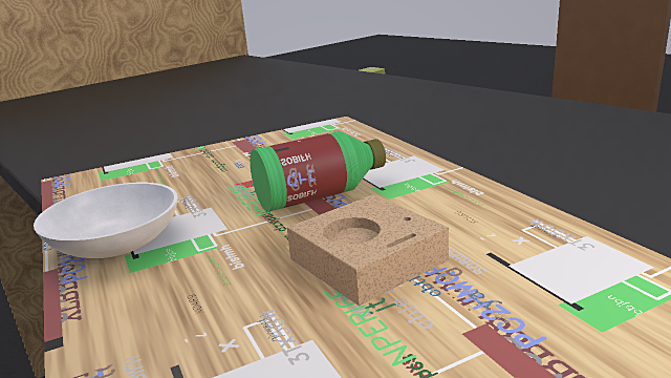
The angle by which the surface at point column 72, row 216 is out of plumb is 36°.
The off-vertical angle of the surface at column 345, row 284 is 0°.
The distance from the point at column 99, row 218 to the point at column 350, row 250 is 27 cm.
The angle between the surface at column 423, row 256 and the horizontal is 90°.
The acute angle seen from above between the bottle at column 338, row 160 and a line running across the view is 26°.
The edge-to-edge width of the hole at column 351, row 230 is 4 cm.
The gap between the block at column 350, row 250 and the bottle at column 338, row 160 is 6 cm.
